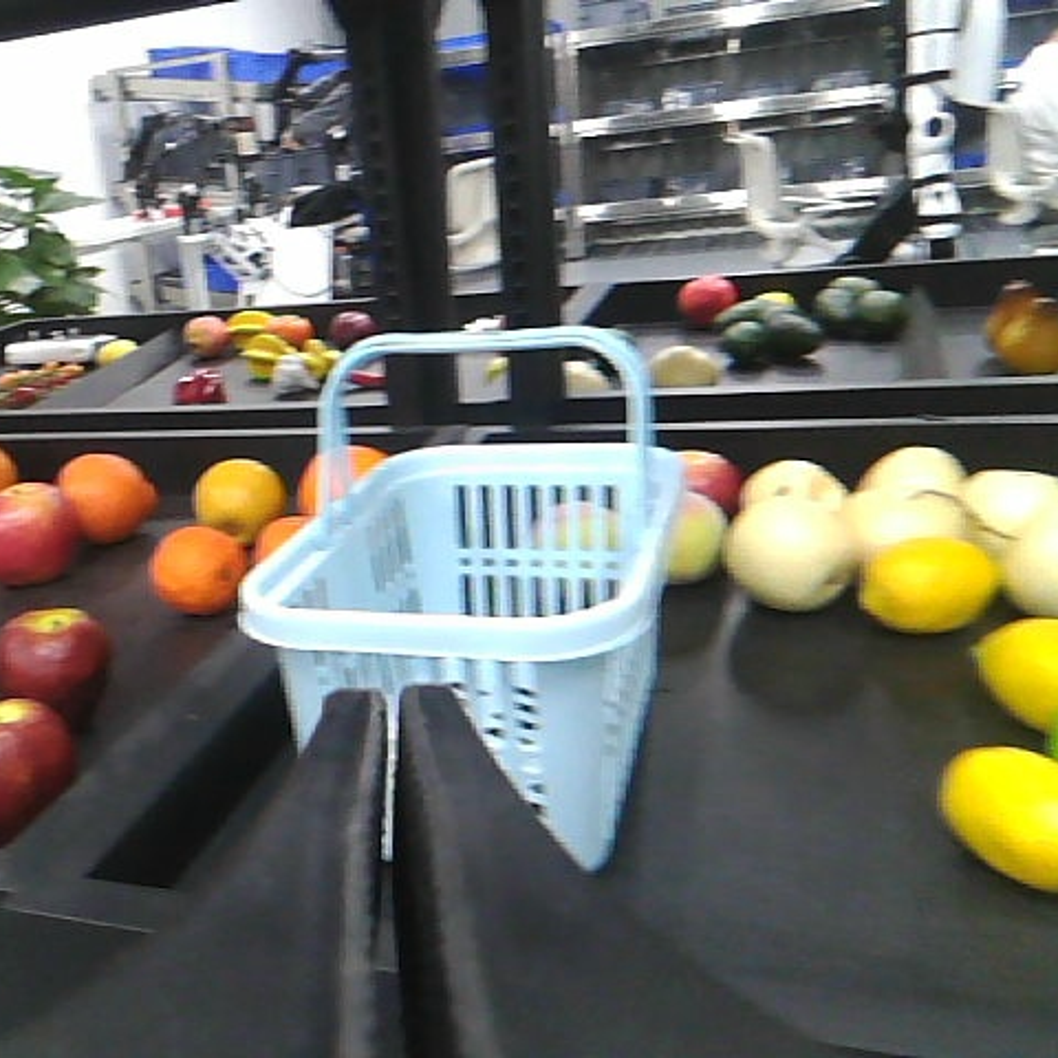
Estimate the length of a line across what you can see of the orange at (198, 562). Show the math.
True size ≈ 6.7 cm
Edges: (181, 609), (211, 530)
Apparent size = √((211 − 181)² + (609 − 530)²) = 85 px
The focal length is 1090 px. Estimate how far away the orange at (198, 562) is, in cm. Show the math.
Distance from the camera = focal length × true size / apparent size = 1090 × 6.7 / 85 = 85.9 cm
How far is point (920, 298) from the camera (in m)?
1.519
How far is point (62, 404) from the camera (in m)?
1.619
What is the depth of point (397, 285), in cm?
109.5
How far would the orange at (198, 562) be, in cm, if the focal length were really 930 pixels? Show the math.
Distance from the camera = focal length × true size / apparent size = 930 × 6.7 / 85 = 73.3 cm
